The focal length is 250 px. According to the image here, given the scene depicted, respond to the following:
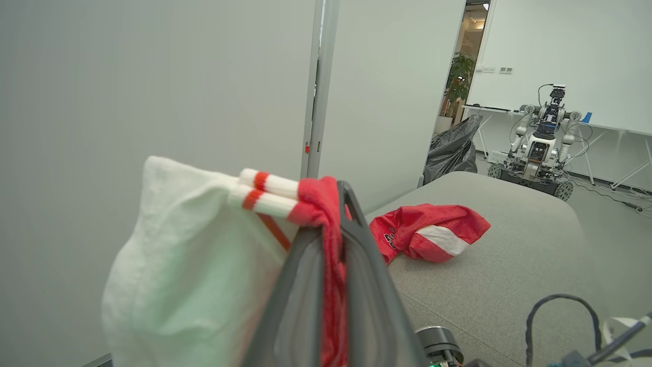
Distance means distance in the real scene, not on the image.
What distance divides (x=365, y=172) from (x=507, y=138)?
3.152 m

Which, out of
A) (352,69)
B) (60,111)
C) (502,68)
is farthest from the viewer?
(502,68)

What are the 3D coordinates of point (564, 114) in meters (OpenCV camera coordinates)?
(1.892, -0.479, 1.911)

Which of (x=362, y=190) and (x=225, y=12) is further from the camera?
(x=362, y=190)

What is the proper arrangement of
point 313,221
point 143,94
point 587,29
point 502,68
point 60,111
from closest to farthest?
point 313,221 < point 60,111 < point 143,94 < point 587,29 < point 502,68

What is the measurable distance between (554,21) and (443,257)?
379.4 cm

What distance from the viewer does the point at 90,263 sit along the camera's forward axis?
0.428 meters

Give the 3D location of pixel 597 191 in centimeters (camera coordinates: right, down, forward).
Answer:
(292.3, 18.3, 255.3)

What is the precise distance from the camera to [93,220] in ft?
1.361

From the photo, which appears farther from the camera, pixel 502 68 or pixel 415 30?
pixel 502 68

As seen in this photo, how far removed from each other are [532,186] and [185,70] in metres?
2.655

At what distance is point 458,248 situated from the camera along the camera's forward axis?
459 millimetres

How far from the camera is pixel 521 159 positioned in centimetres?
216.8

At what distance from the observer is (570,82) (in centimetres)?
267.7

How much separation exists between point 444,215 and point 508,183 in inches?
32.19

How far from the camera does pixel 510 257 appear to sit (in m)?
0.515

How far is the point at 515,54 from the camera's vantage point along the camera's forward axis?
3066 mm

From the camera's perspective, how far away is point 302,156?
75.4cm

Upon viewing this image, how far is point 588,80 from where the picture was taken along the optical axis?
2557 mm

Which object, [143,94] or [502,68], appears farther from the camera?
[502,68]

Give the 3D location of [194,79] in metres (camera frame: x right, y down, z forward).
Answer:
(-0.251, -0.182, 0.465)

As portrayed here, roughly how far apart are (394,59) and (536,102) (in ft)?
10.173

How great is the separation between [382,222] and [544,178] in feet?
7.640
